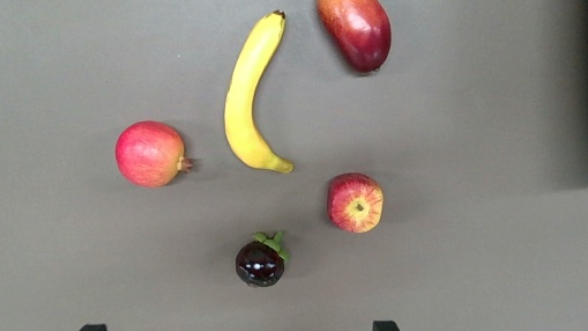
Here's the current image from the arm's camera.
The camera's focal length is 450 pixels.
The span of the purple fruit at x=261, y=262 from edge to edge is 62 mm.
